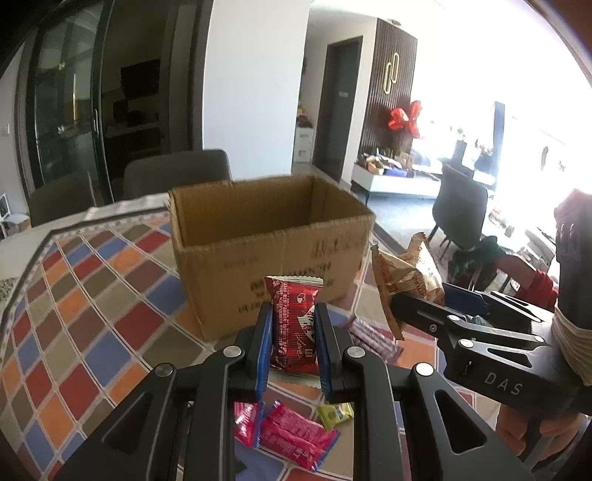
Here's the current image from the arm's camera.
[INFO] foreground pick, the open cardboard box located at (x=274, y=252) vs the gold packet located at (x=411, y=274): The gold packet
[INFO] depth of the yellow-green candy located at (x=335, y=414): 19.1 cm
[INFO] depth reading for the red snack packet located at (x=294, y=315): 11.0 cm
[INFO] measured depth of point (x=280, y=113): 125.2 cm
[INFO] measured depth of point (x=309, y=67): 292.0 cm
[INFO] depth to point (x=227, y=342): 27.0 cm
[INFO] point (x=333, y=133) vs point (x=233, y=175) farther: Point (x=333, y=133)
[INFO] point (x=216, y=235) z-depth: 33.8 cm
